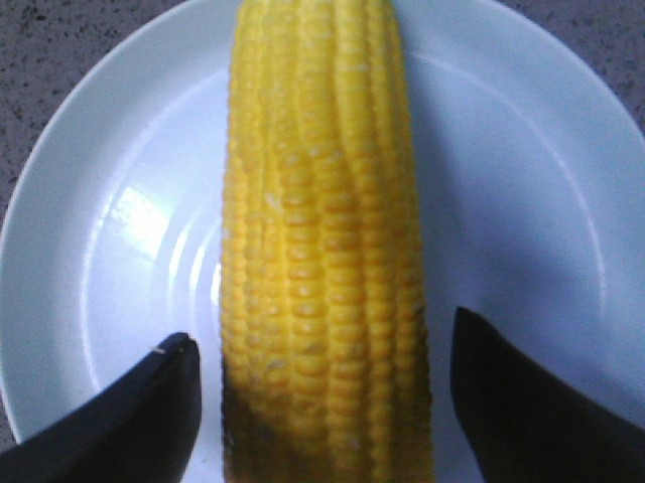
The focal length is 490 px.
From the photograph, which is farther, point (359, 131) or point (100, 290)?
point (100, 290)

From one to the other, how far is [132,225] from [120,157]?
21 mm

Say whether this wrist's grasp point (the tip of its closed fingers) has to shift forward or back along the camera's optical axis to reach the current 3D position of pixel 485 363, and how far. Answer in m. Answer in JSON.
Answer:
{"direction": "back", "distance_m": 0.019}

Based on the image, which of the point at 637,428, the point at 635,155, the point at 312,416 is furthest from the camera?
the point at 635,155

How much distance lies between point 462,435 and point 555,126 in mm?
94

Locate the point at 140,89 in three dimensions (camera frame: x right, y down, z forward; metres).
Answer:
(-0.052, -0.041, 0.145)

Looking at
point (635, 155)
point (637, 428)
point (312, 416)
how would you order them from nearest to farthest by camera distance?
point (637, 428), point (312, 416), point (635, 155)

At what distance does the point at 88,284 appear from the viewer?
0.15 metres

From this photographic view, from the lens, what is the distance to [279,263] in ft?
0.34

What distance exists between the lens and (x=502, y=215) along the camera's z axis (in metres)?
0.15

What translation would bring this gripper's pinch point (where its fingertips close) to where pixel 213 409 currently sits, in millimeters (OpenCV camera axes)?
(-35, 23, 35)

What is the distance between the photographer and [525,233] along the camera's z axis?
5.85 inches

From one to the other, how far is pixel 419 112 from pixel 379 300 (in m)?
0.07

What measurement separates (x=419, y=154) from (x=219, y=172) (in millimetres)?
61

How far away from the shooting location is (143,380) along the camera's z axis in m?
0.09

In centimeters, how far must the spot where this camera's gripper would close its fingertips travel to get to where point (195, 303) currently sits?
5.5

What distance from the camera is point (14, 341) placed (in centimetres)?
14.0

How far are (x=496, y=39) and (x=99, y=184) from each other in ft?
0.40

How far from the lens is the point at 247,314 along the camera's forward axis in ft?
0.35

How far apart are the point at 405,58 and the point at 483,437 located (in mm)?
104

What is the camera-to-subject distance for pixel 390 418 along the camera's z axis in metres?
0.10

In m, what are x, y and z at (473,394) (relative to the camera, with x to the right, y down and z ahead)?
(0.032, 0.035, 0.105)

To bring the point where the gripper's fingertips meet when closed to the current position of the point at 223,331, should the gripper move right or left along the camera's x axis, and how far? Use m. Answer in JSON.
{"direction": "left", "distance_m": 0.025}

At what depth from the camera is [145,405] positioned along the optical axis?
0.09 metres

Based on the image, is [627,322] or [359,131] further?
[627,322]

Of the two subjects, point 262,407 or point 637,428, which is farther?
point 262,407

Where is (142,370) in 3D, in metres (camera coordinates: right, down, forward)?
(-0.033, 0.027, 0.094)
